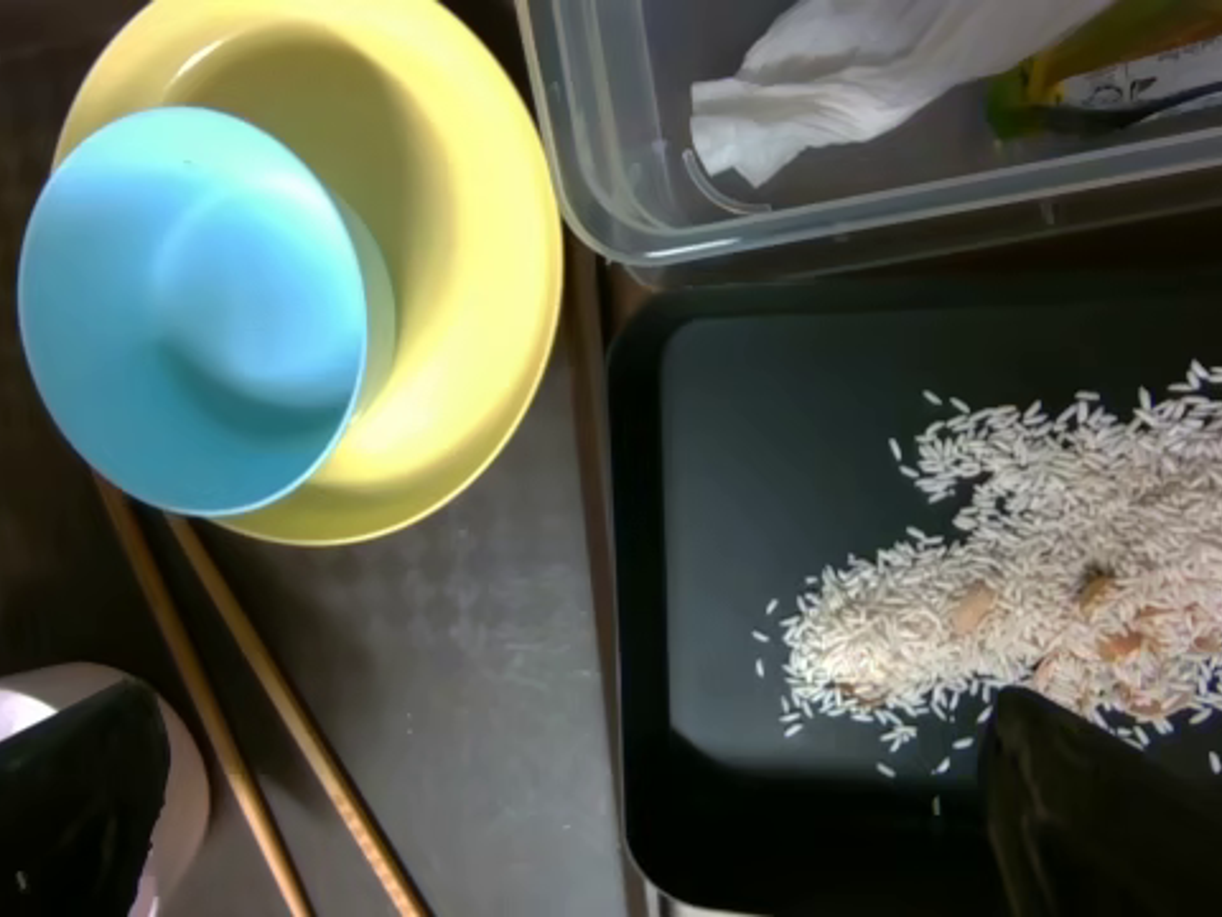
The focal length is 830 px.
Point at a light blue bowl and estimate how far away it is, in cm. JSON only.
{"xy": [189, 284], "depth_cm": 29.3}
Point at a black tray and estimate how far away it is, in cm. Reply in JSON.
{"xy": [770, 378], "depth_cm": 25.4}
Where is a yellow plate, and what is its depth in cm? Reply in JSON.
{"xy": [362, 77], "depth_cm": 26.8}
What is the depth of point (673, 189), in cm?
24.6
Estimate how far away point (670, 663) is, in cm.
27.8
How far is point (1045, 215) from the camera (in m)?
0.226
